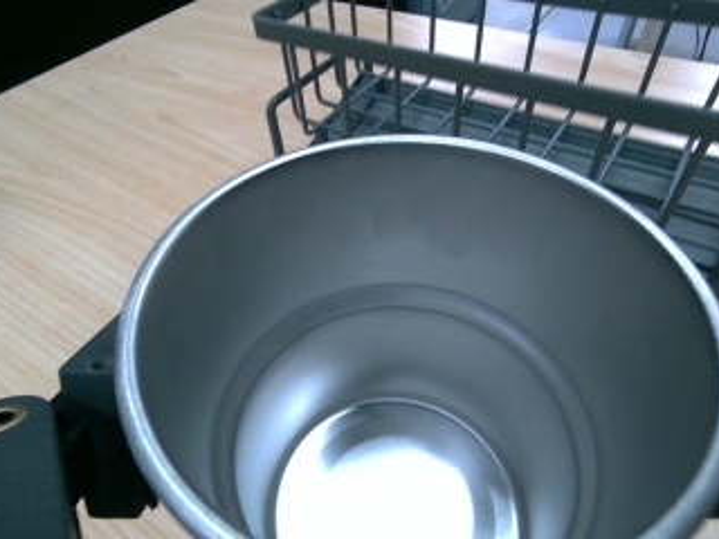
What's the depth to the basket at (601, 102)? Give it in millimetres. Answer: 153 mm.
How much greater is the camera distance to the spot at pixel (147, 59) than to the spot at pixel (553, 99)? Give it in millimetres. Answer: 282 mm.
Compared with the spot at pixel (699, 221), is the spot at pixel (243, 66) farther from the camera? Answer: Yes.
